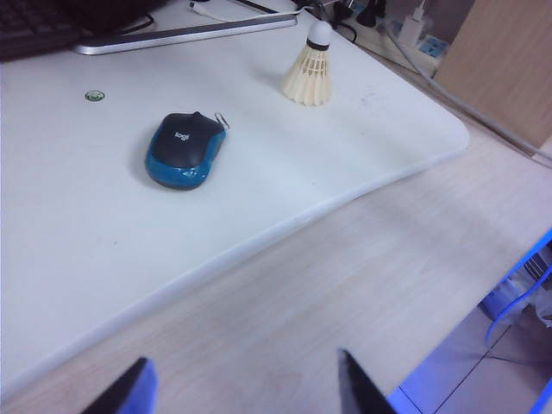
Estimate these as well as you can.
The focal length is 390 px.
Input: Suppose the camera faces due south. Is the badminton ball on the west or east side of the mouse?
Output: west
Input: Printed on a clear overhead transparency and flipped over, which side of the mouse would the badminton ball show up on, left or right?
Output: left
